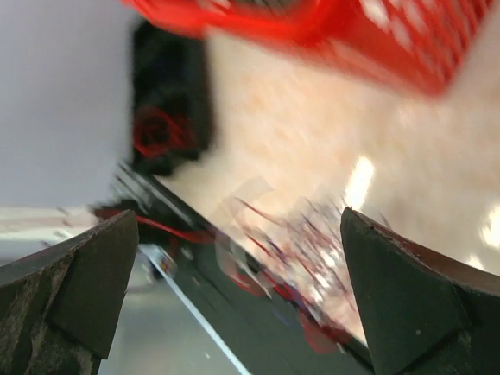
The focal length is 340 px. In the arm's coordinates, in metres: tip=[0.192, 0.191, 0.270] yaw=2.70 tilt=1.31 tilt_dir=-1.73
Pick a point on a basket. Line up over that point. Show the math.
Basket: pixel (395, 22)
Spot straight below the gripper: (432, 250)
Gap right in the image ≈ 0.050 m, after correcting for the viewing angle (in raw pixels, the point is left of the landing spot)
Gap up in the image ≈ 0.131 m
Image right, in the arm's axes = (cos(yaw), sin(yaw)) = (cos(2.70), sin(2.70)) = (-0.904, 0.427)
Image up, in the arm's axes = (-sin(yaw), cos(yaw)) = (-0.427, -0.904)
Move = gap right × image right + gap up × image up = 0.050 × (-0.904, 0.427) + 0.131 × (-0.427, -0.904) = (-0.101, -0.097) m
New position = tip + move = (0.192, 0.191) + (-0.101, -0.097) = (0.091, 0.094) m
Distance to move = √((-0.101)² + (-0.097)²) = 0.140 m
Lined up to begin with (within 0.02 m)? 0.140 ≥ 0.02, so no
